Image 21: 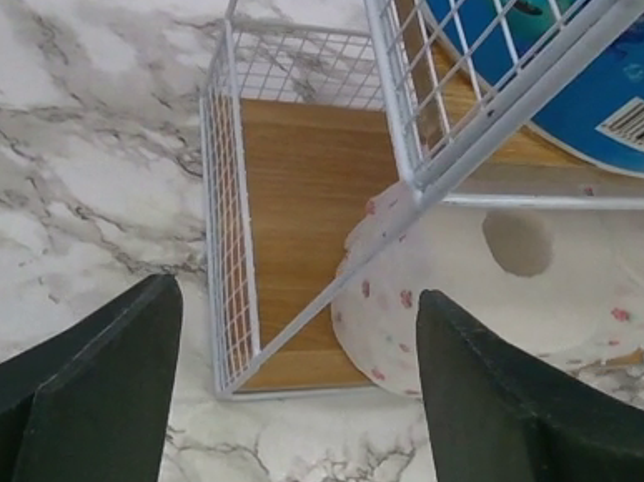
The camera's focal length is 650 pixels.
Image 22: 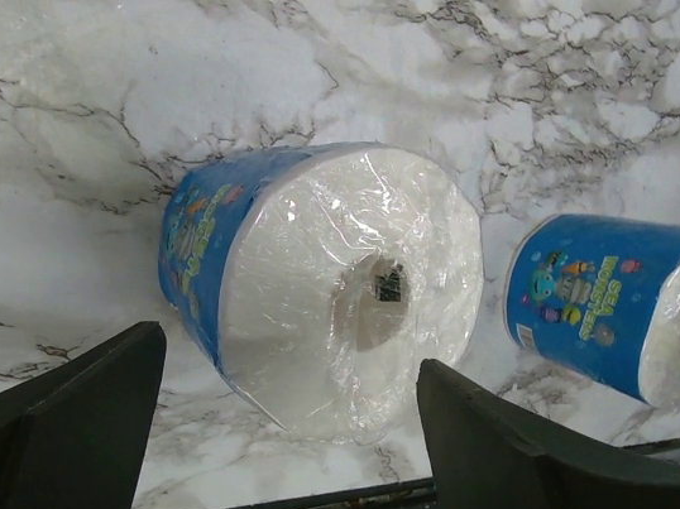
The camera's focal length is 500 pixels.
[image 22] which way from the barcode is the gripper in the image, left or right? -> Left
